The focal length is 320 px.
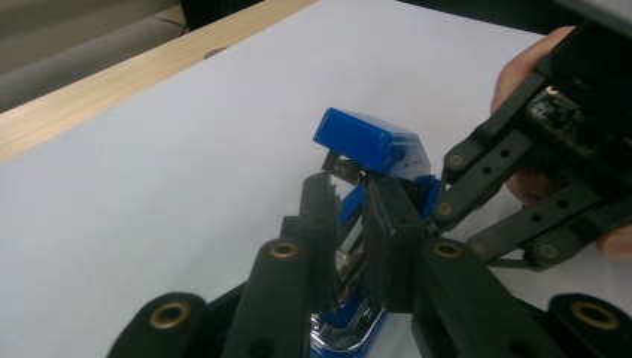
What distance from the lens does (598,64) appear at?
11.6 cm

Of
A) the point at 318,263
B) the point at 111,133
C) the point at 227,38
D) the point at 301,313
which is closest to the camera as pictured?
the point at 301,313

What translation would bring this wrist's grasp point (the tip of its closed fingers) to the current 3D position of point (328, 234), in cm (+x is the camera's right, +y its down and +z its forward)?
(-0.7, 0.5, -3.9)

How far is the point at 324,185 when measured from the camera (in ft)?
0.312

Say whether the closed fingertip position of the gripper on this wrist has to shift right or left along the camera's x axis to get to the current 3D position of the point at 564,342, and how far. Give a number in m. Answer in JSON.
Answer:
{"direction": "right", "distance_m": 0.032}

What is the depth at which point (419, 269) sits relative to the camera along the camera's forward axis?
6.9cm

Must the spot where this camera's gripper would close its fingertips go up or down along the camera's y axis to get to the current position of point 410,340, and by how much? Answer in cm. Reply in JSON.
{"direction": "down", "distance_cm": 7.0}

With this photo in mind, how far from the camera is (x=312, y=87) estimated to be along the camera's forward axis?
0.998 ft

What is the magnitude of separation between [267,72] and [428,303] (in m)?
0.292

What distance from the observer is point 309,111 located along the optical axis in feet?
0.913

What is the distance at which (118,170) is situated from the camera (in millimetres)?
222

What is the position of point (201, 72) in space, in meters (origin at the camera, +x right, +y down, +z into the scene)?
(-0.111, -0.104, 0.312)

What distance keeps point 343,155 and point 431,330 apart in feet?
0.164

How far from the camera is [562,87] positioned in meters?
0.129

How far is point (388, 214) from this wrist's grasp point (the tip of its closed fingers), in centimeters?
3.7

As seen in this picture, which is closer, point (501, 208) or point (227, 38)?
point (501, 208)

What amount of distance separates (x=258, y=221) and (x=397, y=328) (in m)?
0.098

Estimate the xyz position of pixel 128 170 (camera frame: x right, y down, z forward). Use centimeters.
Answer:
(-12.9, -0.6, 22.2)

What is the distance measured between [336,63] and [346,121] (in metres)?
0.266

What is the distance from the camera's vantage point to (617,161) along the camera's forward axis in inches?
4.60

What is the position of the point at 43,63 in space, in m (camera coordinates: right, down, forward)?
(-0.976, -0.416, 1.151)

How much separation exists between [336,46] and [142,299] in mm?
308

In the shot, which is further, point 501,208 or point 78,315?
point 501,208

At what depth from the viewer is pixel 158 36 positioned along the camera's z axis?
1.327 m

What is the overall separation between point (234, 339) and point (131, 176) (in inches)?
8.11

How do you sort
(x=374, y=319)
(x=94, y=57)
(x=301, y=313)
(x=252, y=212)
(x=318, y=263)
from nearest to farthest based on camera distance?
(x=301, y=313)
(x=318, y=263)
(x=374, y=319)
(x=252, y=212)
(x=94, y=57)

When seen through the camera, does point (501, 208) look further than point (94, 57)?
No
